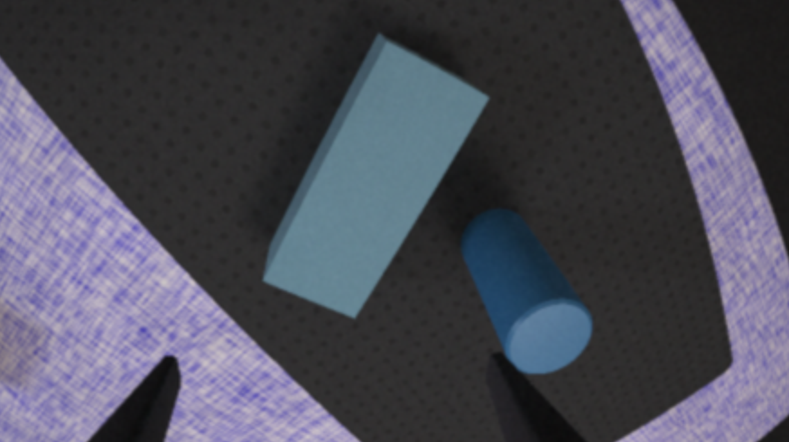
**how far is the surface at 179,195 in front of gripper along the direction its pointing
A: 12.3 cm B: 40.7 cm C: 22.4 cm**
A: 12.3 cm

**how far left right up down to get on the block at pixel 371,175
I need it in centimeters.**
1.4 cm right / 1.3 cm up

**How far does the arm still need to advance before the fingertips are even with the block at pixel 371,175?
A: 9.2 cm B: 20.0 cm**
A: 9.2 cm

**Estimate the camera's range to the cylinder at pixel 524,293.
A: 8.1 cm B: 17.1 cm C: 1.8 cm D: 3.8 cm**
B: 17.1 cm

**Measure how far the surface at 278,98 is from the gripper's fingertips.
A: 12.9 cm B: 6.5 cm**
A: 12.9 cm

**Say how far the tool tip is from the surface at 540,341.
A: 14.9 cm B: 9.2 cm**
B: 9.2 cm

